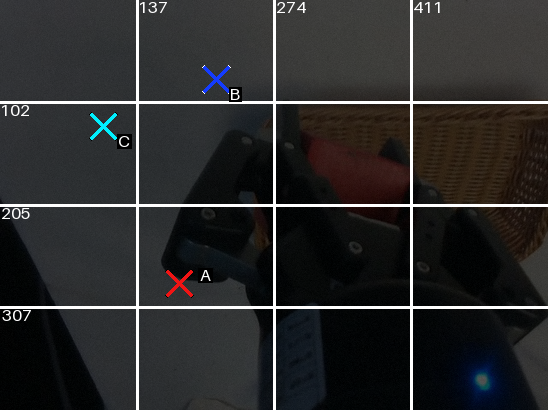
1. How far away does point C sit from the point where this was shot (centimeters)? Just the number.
48.4
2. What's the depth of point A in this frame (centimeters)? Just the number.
64.1
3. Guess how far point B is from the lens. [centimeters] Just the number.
46.0
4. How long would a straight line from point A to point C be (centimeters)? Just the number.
23.3
